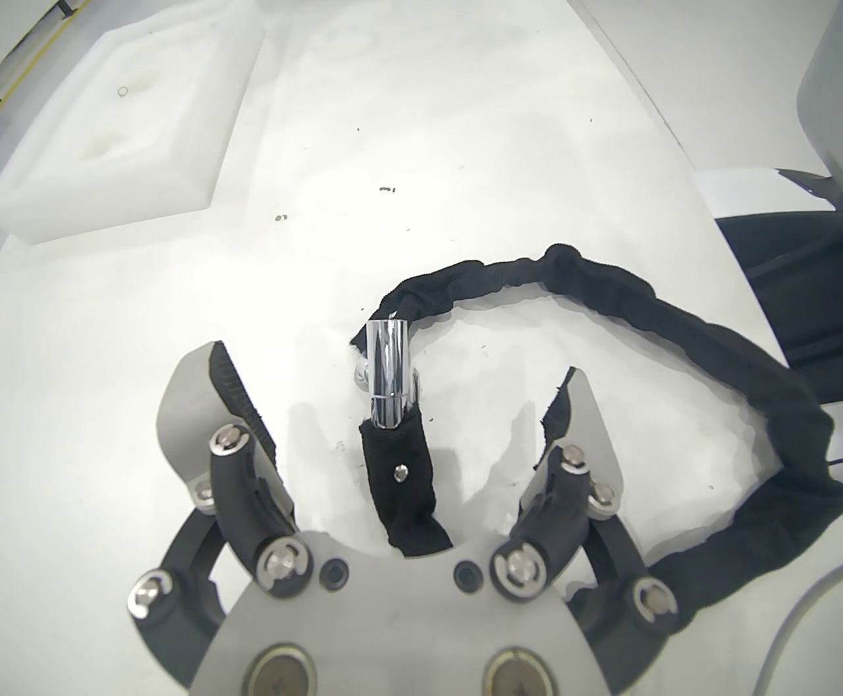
The true length of the chrome cylinder near (390, 385), not its pixel size, is 1.8 in.
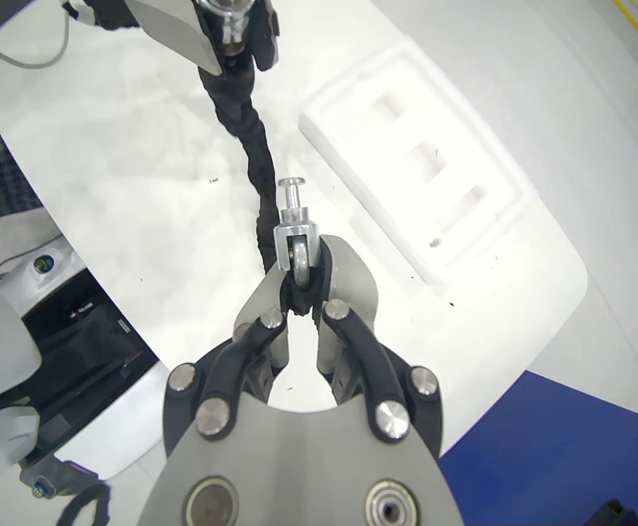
The true length of the white foam tray near (393, 126), not its pixel size, is 12.1 in.
